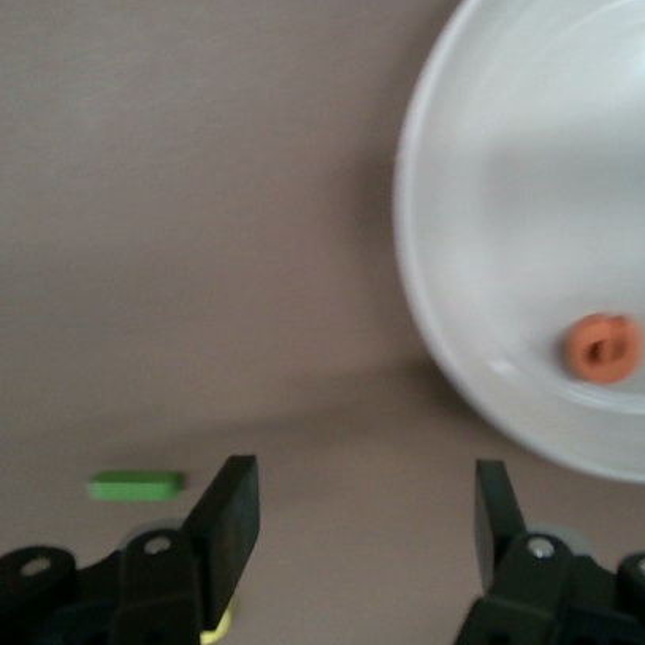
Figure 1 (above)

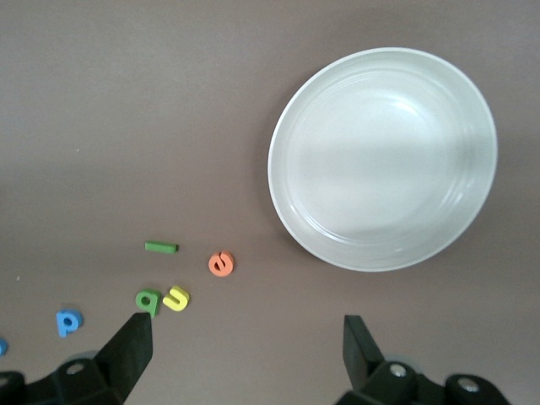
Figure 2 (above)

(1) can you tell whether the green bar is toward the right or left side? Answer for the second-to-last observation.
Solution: left
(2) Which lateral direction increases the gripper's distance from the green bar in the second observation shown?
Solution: right
